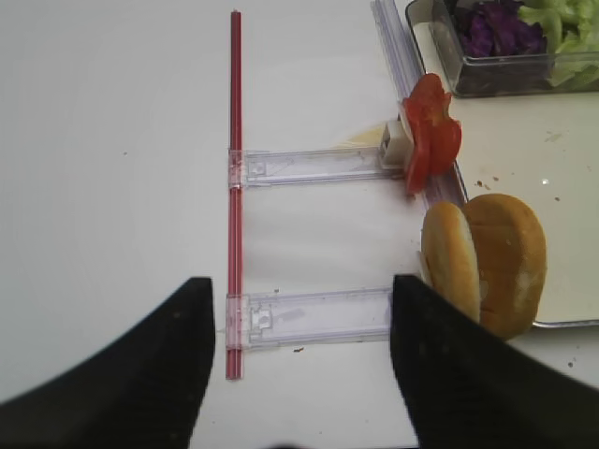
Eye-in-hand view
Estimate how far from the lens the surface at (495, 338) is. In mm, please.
84 mm

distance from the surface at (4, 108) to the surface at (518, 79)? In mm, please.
492 mm

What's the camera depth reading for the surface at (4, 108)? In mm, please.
446 mm

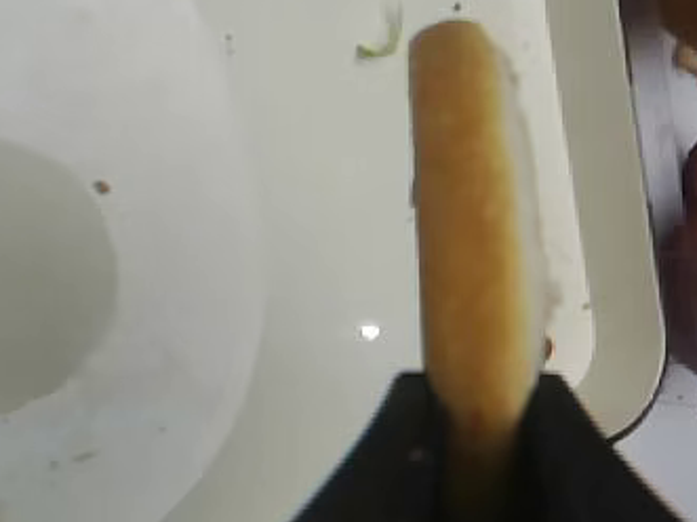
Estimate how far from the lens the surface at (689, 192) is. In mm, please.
363 mm

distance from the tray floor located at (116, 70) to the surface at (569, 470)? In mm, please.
191 mm

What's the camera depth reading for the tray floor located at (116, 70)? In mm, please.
255 mm

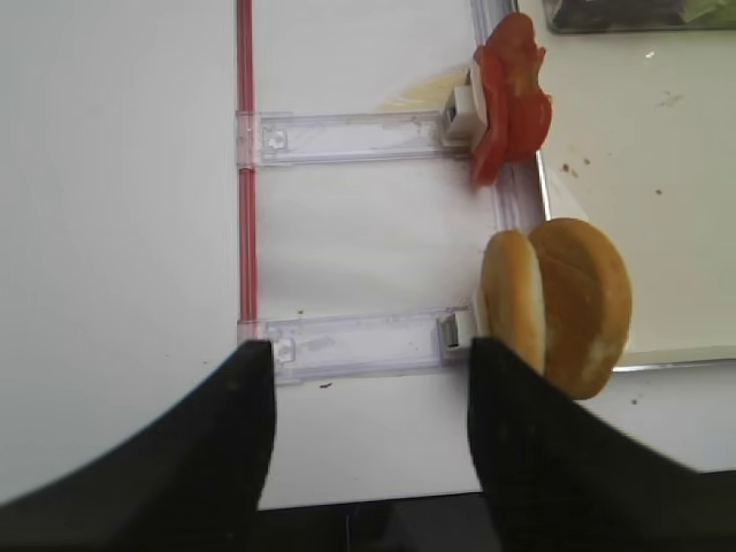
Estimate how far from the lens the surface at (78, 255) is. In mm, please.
343 mm

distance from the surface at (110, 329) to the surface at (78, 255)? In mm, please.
50 mm

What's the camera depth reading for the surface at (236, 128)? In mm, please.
369 mm

